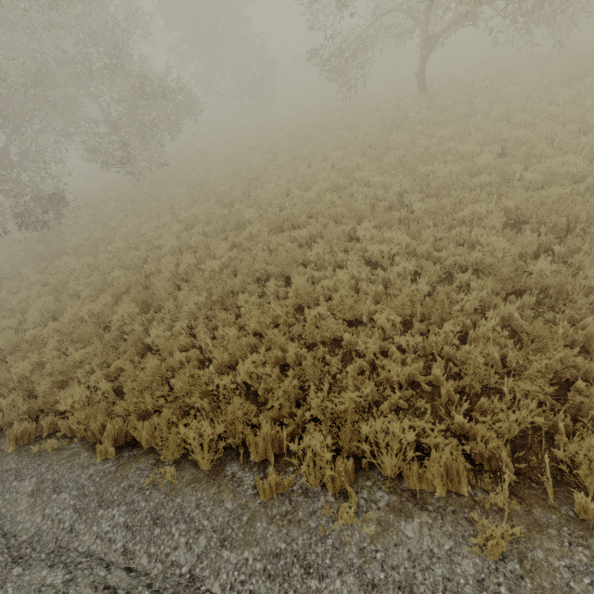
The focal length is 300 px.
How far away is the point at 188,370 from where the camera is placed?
5.67 meters

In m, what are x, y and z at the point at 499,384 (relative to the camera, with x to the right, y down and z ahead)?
(2.78, 1.20, 4.07)

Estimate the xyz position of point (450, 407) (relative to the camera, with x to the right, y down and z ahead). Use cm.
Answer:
(214, 154, 413)

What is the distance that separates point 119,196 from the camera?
59.6 ft

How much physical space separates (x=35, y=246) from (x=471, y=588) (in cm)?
2072

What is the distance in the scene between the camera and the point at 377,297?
5.97 m

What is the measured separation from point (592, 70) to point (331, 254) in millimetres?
12116

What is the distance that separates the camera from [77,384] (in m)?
6.35

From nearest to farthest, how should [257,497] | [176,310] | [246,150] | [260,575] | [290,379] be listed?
[260,575], [257,497], [290,379], [176,310], [246,150]

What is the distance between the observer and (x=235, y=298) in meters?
7.40

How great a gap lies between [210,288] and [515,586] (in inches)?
274

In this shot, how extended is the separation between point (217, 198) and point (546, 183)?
10630 mm

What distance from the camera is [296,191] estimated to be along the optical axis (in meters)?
10.5

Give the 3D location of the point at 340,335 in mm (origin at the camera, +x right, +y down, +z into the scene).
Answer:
(813, 726, 5598)

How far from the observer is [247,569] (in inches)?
120

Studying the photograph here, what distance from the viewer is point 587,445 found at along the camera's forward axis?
306 cm

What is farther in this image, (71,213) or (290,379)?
(71,213)

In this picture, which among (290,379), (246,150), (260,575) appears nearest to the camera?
(260,575)

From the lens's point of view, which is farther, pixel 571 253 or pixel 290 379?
pixel 571 253

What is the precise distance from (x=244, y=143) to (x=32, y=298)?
1420 cm

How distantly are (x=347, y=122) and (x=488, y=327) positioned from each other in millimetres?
14170

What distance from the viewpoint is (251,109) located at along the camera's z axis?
28703 millimetres
